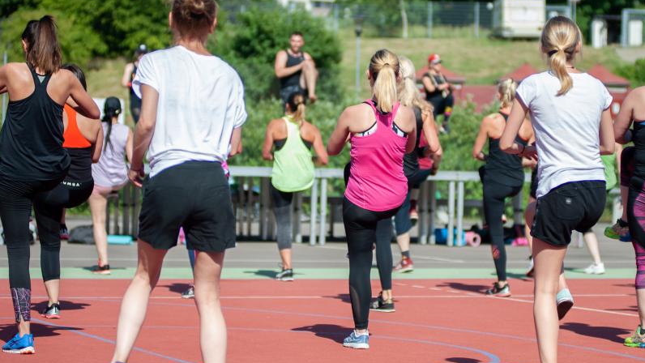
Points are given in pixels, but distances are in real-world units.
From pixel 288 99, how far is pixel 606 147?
5833 mm

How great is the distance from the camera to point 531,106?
238 inches

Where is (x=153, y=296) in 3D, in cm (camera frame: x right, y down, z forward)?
(-154, 105, 991)

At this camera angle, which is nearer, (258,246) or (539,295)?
(539,295)

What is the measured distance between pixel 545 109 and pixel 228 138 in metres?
1.84

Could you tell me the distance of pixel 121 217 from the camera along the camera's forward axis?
69.4 ft

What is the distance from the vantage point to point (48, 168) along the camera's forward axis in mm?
6922

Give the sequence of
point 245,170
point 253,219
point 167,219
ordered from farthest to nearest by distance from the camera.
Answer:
point 253,219 > point 245,170 > point 167,219

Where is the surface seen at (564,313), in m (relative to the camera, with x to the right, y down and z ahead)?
(1.58, 0.86, 7.13)

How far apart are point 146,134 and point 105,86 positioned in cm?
4045

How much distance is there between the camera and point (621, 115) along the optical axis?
7.52 meters

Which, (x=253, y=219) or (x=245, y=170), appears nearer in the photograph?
(x=245, y=170)

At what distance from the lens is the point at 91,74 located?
4674cm

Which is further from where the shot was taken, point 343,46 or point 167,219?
point 343,46

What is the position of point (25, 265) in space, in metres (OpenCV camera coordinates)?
(-1.89, 0.53, 6.91)

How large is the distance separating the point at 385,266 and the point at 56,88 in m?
3.13

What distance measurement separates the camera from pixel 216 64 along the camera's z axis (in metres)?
5.26

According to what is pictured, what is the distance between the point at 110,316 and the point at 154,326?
0.63m

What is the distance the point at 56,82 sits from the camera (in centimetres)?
693

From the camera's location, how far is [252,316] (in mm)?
8700

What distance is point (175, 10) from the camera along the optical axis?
5232 mm

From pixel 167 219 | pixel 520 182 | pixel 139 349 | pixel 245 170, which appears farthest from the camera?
pixel 245 170

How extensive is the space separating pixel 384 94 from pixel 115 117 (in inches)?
245
